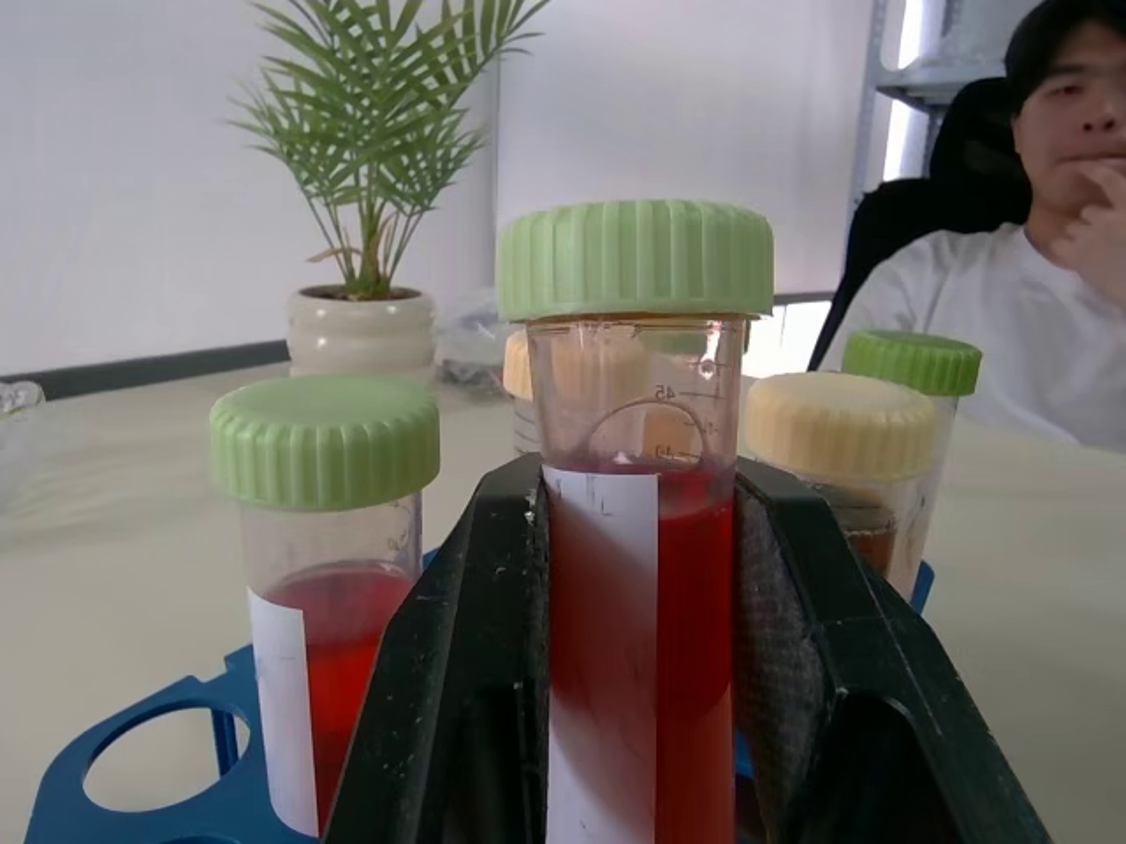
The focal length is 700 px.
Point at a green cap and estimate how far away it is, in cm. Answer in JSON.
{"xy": [319, 443], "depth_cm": 10.1}
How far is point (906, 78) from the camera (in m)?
1.269
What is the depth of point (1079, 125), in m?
0.767
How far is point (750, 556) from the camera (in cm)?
7.8
